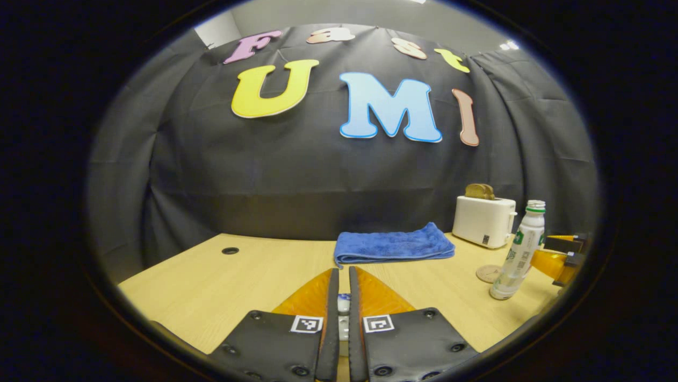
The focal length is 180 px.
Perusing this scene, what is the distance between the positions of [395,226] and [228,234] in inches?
26.27

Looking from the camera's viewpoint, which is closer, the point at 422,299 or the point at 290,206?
the point at 422,299

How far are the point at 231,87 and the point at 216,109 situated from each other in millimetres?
134

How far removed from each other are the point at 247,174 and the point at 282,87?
1.328ft

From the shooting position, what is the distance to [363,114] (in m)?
0.543

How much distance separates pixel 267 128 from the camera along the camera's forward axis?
21.16 inches

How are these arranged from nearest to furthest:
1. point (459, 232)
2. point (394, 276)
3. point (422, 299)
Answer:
point (422, 299), point (394, 276), point (459, 232)

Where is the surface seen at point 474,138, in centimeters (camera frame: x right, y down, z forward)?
(60.7, -27.2, 56.0)

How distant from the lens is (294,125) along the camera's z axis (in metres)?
0.542

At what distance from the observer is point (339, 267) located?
1.294ft

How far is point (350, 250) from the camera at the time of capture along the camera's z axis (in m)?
0.429

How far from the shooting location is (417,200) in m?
0.566

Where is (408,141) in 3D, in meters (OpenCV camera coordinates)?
(0.246, -0.199, 0.551)

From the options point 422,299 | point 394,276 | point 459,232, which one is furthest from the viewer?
point 459,232

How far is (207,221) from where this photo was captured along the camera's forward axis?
562 mm

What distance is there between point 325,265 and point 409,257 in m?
0.226

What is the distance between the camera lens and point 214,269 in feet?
1.019

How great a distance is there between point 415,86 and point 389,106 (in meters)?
0.193

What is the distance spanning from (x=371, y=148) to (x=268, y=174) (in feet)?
1.190

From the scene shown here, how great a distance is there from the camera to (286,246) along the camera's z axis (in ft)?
1.716

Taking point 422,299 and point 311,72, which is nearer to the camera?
point 422,299

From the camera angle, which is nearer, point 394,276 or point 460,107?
point 394,276

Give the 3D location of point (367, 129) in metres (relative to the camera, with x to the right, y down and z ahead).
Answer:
(0.097, -0.236, 0.546)
